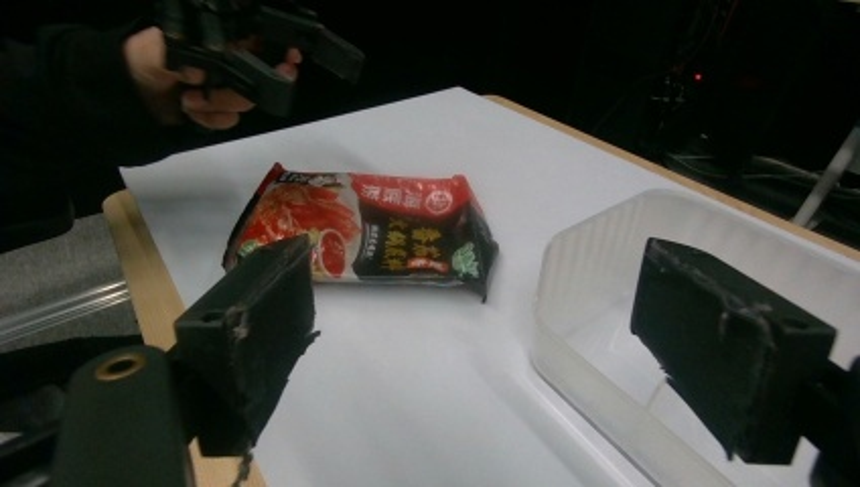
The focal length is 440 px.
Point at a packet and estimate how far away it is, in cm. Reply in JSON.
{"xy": [368, 232], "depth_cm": 37.3}
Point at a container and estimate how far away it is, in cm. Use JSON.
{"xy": [587, 285], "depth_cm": 31.2}
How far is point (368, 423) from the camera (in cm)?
26.4
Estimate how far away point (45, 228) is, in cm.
34.1
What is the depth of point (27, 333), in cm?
109.2
